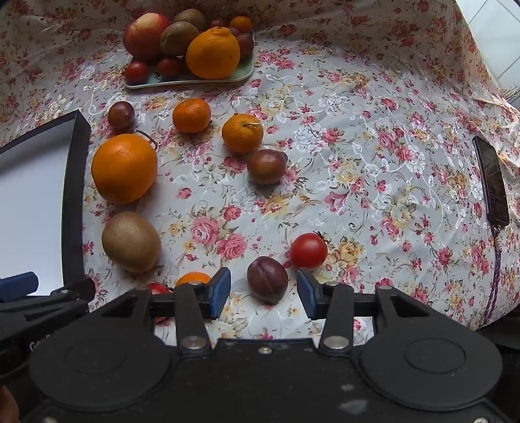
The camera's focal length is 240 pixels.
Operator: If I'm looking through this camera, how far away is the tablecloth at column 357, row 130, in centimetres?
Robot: Its depth is about 27.5 centimetres.
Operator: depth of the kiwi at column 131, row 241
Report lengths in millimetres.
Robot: Roughly 176 millimetres.
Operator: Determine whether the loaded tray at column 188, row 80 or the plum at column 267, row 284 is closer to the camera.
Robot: Going with the plum.
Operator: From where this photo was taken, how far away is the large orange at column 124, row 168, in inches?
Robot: Its depth is about 7.0 inches.
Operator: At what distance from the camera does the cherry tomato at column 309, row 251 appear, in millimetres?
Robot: It's about 205 millimetres away.
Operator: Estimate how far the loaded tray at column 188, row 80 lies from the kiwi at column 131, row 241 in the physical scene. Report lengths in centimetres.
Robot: About 21.4 centimetres apart.
